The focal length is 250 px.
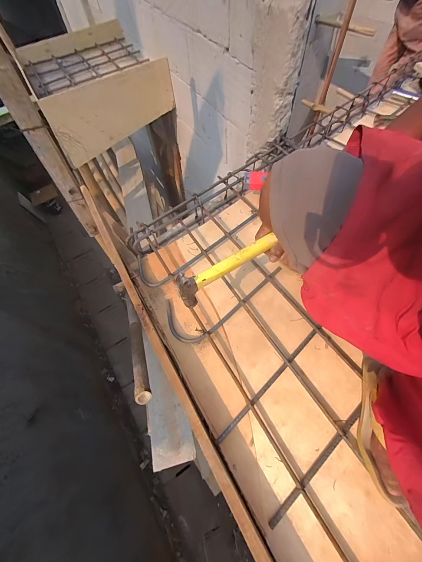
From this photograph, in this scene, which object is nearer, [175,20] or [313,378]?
[313,378]

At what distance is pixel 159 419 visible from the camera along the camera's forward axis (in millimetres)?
1017

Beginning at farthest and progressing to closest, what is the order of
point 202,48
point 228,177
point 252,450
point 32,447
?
point 32,447
point 202,48
point 228,177
point 252,450

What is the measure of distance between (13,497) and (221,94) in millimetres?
2179

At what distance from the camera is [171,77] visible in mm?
1200

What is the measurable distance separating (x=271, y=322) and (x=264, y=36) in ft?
2.446

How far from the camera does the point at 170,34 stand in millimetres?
1031

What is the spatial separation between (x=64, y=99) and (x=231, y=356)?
4.304 feet

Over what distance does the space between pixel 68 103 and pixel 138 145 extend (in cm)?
138.3

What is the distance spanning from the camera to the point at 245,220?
0.729 metres

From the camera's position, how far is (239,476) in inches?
18.13

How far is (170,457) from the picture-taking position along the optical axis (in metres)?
0.940

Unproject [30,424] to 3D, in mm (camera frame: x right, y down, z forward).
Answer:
(-1258, 998, 1721)

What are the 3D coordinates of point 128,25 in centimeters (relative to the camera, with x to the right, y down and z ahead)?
(-44.2, -137.4, 132.9)

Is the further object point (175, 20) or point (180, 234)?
point (175, 20)

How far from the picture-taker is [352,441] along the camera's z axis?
475mm

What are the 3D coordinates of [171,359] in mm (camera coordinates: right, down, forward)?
(-90, 180, 568)

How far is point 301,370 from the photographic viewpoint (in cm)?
54.6

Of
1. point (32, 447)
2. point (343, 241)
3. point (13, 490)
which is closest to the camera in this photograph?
point (343, 241)

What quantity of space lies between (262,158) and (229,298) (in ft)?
1.700

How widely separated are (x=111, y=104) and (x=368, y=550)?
1690 mm

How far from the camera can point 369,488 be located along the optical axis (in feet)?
1.469
